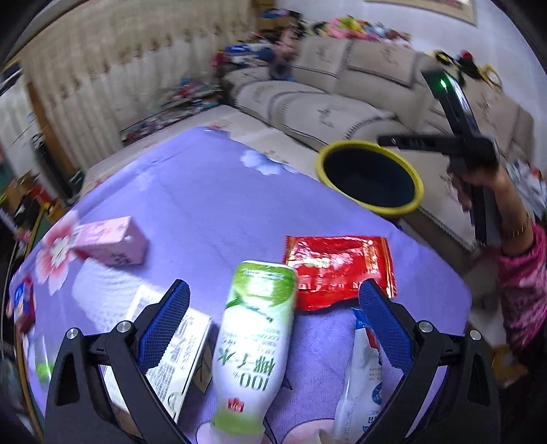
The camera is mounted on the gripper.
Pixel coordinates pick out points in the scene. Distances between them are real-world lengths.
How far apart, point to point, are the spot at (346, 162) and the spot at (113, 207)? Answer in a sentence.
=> In the real scene, the spot at (346, 162) and the spot at (113, 207) are separated by 49.7 centimeters, point to point.
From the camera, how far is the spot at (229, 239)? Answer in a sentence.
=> The depth of the spot at (229, 239) is 23.5 centimeters.
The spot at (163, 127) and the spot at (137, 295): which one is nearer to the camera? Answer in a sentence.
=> Of the two, the spot at (163, 127) and the spot at (137, 295), the one nearest the camera is the spot at (137, 295).
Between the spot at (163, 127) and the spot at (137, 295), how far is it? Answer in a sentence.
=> Going straight from the spot at (137, 295) to the spot at (163, 127) covers 231.3 centimeters.
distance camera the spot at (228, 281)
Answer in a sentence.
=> Measured from the camera, the spot at (228, 281) is 20.2 centimeters away.
